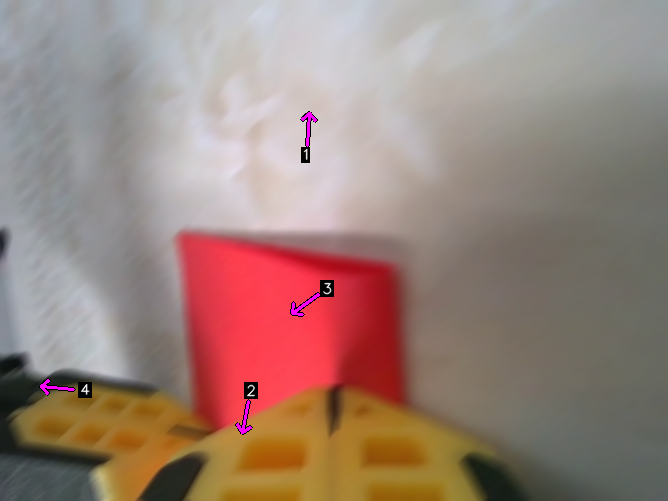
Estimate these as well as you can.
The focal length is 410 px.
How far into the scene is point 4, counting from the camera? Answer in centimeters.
Close to 15.1 cm.
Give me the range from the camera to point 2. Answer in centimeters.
It's about 7.1 cm away.
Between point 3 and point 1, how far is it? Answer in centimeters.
It's about 4.8 cm.
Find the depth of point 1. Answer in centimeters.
Depth: 9.1 cm.
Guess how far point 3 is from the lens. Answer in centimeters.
Around 10.2 cm.
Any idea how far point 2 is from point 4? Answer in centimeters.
Somewhere around 12.5 cm.
